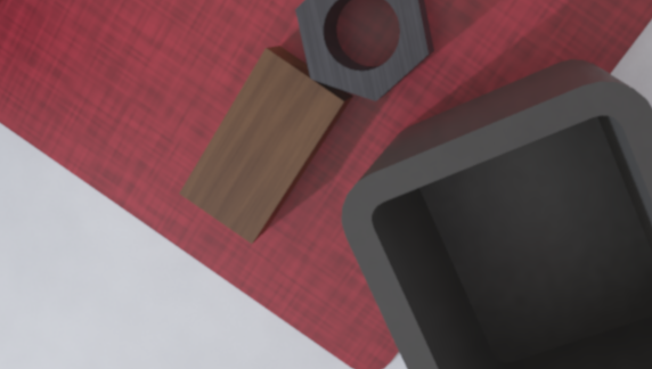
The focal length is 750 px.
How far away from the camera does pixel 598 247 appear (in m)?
0.250

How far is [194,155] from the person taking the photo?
279mm

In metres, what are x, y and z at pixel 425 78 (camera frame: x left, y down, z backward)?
(-0.034, -0.036, -0.254)

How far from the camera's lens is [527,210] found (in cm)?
25.3

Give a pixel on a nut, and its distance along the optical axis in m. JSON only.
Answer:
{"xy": [325, 30], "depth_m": 0.240}

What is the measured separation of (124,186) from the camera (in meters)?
0.288

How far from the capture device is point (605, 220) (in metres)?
0.247

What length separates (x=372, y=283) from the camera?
190 millimetres

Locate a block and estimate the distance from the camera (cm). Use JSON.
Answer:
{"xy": [265, 144], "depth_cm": 25.5}

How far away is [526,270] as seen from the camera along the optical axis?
0.845ft

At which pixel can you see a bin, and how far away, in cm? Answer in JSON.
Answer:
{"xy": [554, 280], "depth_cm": 25.6}

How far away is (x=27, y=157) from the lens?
29.7 centimetres
